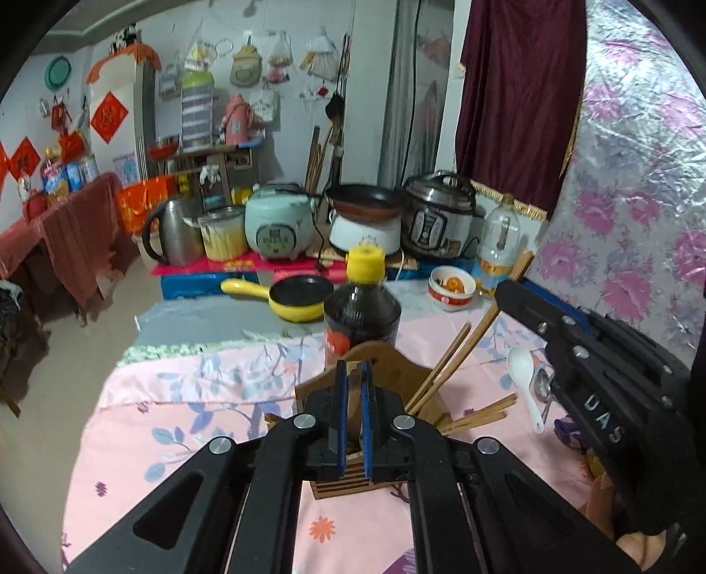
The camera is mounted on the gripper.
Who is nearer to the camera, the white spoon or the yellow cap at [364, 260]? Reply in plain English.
It looks like the yellow cap is nearer.
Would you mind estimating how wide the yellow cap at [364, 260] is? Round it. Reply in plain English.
3cm
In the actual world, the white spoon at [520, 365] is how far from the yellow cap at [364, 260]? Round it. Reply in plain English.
It's about 42cm.
